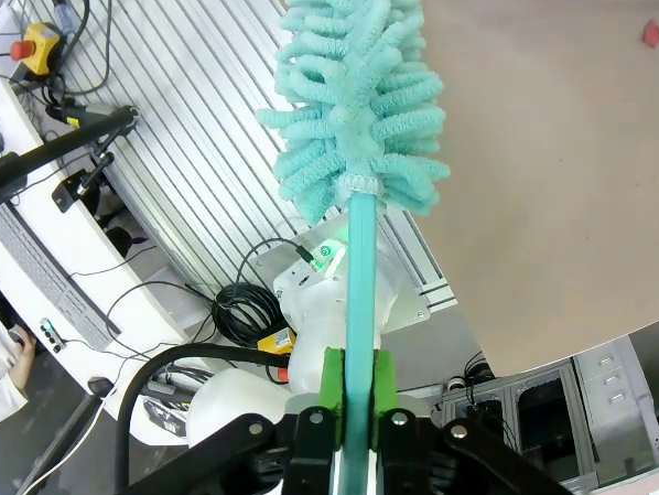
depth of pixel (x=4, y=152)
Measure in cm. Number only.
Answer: 59
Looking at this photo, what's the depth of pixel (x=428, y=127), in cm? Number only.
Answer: 13
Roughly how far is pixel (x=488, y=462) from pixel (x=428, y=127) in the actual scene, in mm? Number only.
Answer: 108
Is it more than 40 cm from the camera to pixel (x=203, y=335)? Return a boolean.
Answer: True
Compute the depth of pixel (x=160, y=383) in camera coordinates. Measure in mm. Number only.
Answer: 794
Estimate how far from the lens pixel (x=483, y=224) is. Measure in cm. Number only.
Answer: 43
